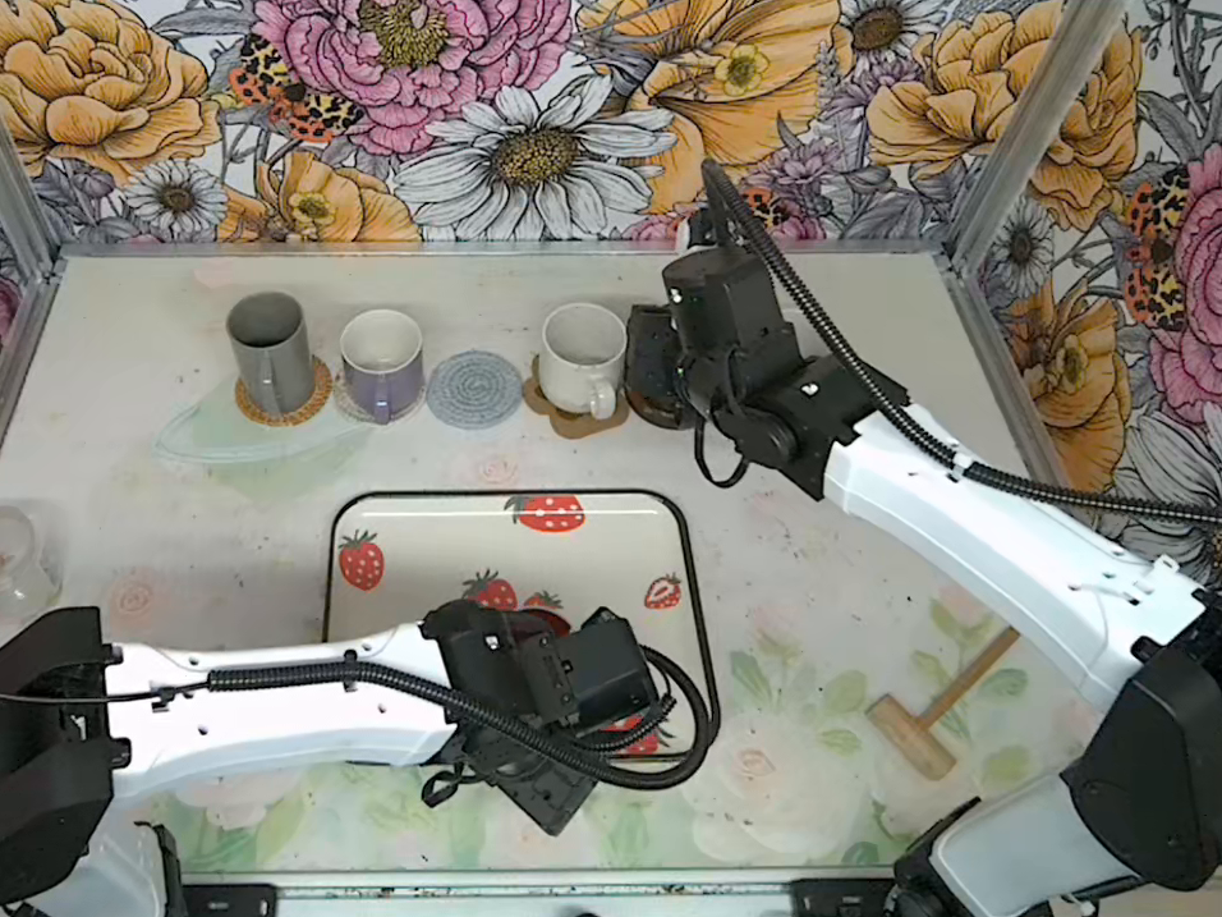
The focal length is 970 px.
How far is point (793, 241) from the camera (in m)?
1.308
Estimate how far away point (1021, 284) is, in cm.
118.4
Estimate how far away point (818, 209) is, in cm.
126.1
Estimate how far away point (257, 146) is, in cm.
117.4
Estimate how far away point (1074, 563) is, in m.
0.478
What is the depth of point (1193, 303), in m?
0.902
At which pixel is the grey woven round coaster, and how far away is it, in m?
(474, 388), 1.102 m
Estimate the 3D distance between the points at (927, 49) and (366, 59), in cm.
62.4
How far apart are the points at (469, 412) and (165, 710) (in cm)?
65.0
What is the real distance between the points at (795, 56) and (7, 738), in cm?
98.6
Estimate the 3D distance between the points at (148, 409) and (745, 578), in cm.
66.3
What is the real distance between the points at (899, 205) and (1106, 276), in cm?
27.9
